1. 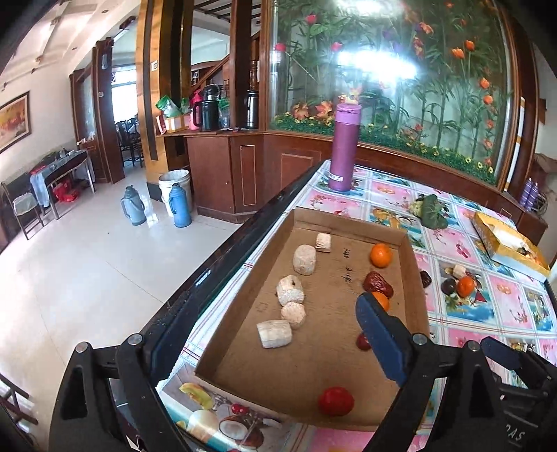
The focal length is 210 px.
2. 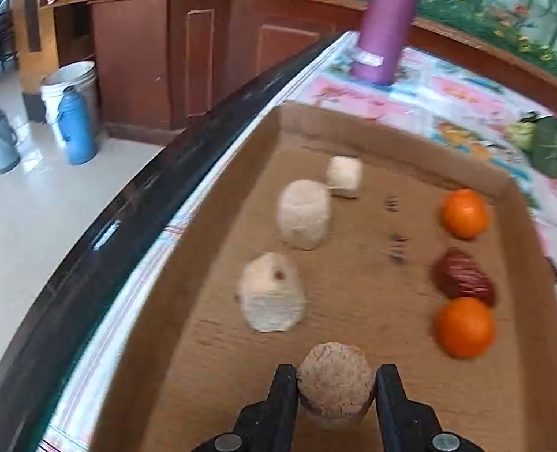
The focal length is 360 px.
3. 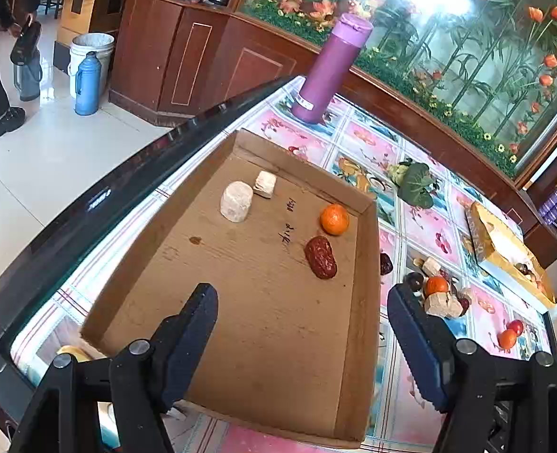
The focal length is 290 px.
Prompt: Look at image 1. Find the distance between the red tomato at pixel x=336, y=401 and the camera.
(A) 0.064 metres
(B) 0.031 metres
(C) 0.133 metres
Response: (C)

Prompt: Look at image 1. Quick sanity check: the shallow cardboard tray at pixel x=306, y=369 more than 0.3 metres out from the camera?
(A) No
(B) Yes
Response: (A)

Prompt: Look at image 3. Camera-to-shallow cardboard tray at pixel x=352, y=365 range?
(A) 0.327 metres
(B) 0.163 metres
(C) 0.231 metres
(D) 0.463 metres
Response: (C)

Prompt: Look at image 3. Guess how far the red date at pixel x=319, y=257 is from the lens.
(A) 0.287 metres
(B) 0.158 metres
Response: (A)

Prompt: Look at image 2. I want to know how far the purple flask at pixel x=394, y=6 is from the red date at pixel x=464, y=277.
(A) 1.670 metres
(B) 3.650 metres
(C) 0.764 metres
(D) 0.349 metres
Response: (D)

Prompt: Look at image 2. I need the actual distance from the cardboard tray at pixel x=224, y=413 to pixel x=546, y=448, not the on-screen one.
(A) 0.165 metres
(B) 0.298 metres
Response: (A)

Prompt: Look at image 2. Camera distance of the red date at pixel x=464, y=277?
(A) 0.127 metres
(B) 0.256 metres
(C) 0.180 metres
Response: (C)

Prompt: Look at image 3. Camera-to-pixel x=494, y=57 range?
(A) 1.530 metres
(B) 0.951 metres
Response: (B)

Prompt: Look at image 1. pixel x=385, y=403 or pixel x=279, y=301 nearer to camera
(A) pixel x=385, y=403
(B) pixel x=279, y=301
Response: (A)

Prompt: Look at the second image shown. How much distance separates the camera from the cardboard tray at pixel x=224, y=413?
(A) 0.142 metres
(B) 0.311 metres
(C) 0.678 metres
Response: (A)

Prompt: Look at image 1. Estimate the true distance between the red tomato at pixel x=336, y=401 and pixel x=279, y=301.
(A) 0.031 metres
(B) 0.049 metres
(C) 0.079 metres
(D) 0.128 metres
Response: (D)

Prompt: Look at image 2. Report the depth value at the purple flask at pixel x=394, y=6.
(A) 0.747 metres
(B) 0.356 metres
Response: (B)

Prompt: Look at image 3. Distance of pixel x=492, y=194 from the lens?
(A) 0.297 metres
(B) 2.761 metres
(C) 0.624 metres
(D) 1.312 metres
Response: (D)

